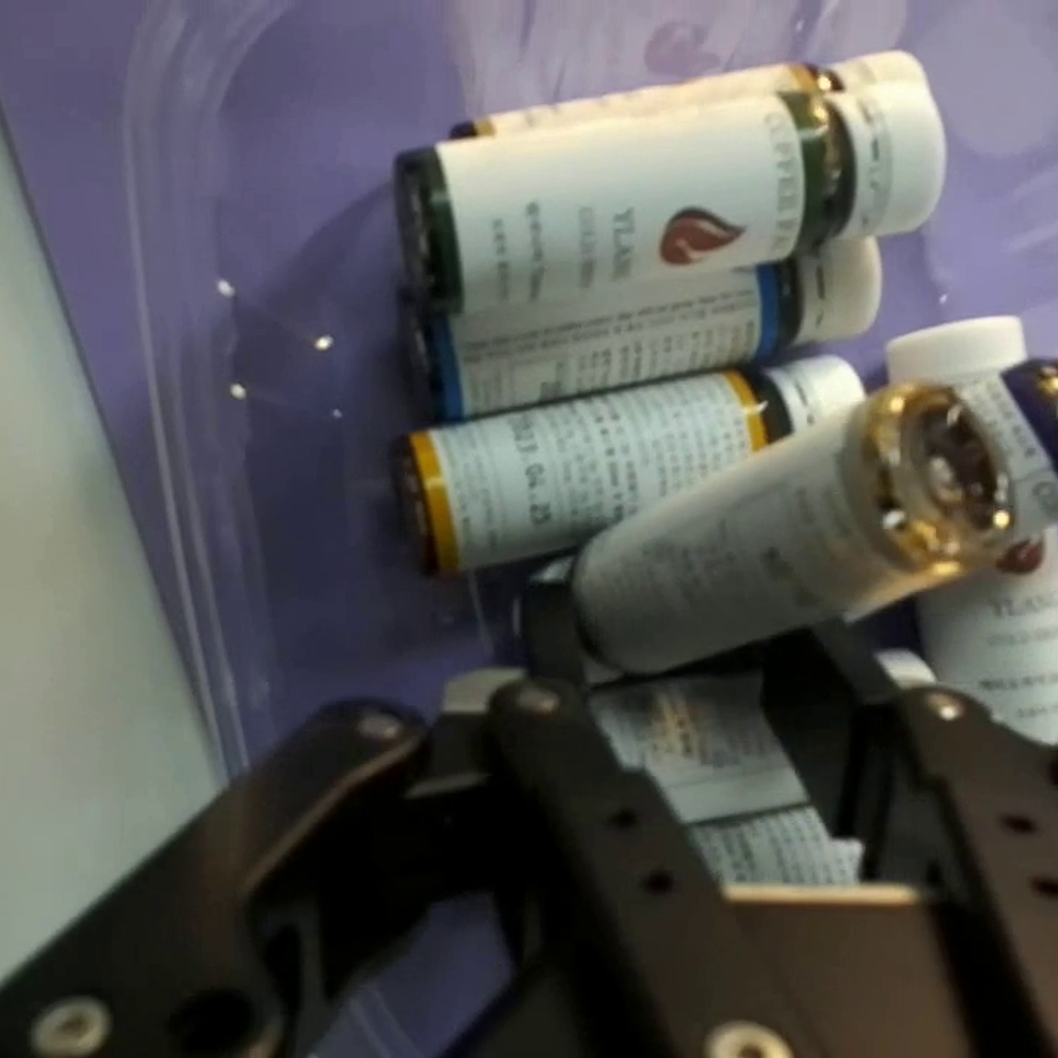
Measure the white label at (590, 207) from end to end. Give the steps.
Actual size ≈ 5.0 cm
Edges: (455, 228), (803, 176)
Size in pixels = √((803 − 455)² + (228 − 176)²) = 352 px
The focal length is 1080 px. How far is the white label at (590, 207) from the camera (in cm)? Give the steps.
Distance from the camera = focal length × actual size / size in pixels = 1080 × 5.0 / 352 = 15.3 cm
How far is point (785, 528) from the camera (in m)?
0.134
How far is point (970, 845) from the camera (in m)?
0.094
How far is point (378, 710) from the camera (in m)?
0.120
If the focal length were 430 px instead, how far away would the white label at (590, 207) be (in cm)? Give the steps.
Distance from the camera = focal length × actual size / size in pixels = 430 × 5.0 / 352 = 6.1 cm
